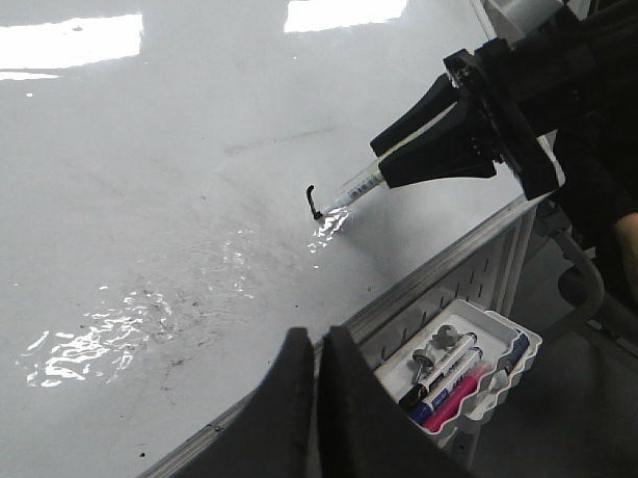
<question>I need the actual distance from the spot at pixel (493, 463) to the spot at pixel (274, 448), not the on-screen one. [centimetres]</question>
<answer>135.4</answer>
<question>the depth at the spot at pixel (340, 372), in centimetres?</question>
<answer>9.2</answer>
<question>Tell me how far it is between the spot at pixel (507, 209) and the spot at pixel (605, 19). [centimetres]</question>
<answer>28.4</answer>
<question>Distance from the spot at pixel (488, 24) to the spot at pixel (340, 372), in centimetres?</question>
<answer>65.6</answer>
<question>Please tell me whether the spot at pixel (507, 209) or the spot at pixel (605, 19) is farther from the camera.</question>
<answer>spot at pixel (507, 209)</answer>
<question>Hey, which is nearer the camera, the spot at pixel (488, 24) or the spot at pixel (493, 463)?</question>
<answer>spot at pixel (488, 24)</answer>
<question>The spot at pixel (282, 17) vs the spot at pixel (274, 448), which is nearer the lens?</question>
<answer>spot at pixel (274, 448)</answer>
